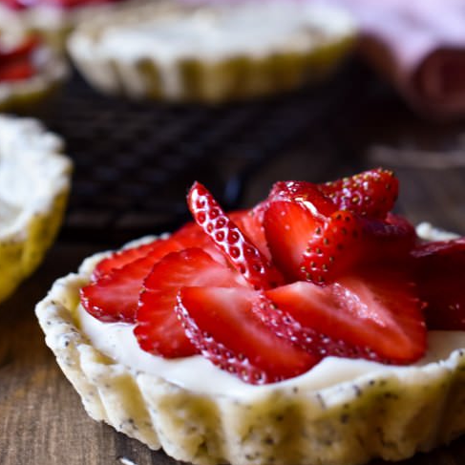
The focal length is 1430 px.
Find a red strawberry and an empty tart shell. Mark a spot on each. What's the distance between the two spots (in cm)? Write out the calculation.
Red strawberry: at (362, 313), depth ≈ 30.9 cm
Empty tart shell: at (208, 49), depth ≈ 48.9 cm
Offset in the image plane ≈ 8.6 cm
Depth offset = 48.9 - 30.9 = 18.0 cm
Straight-line distance = sqrt(offset in the image plane^2 + depth offset^2) = sqrt(8.6^2 + 18.0^2) = 19.9 cm
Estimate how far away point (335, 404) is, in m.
0.30
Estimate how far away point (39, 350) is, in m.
0.35
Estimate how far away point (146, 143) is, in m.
0.46
